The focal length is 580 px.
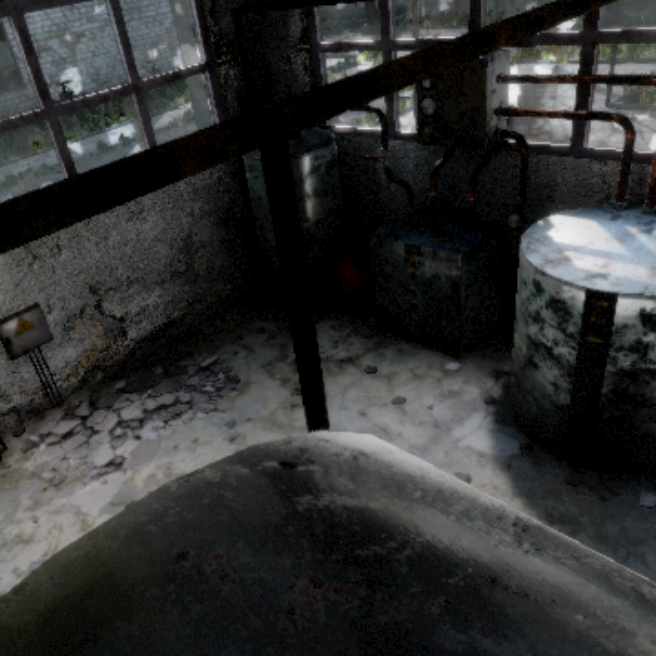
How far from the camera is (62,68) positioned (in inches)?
1126

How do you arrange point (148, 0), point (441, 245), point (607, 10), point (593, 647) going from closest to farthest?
point (593, 647), point (441, 245), point (148, 0), point (607, 10)

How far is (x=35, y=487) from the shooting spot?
694cm

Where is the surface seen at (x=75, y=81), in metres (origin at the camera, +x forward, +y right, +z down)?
(29.27, -13.28, -12.90)

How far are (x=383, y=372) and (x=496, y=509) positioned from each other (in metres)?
6.09

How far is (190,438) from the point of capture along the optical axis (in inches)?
292

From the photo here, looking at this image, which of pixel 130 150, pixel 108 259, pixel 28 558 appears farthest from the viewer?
pixel 130 150

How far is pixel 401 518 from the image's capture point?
69.6 inches

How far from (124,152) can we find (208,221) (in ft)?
45.7

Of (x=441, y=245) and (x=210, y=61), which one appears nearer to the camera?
(x=441, y=245)

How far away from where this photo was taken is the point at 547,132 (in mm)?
16664

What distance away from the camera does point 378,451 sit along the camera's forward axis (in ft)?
7.58

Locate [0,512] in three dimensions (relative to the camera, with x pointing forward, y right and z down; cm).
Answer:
(664, -392, 221)

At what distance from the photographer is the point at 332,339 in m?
9.00

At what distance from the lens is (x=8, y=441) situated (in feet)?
25.3

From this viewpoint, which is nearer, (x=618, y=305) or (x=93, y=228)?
(x=618, y=305)

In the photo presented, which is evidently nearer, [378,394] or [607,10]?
[378,394]

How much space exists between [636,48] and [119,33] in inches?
844

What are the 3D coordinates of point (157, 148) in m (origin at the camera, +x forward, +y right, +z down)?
(1.81, -0.55, -0.57)

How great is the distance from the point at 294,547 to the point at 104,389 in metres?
7.71

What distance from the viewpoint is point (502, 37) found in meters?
3.03

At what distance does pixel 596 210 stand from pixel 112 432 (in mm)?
6493

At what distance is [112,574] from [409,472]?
109 centimetres
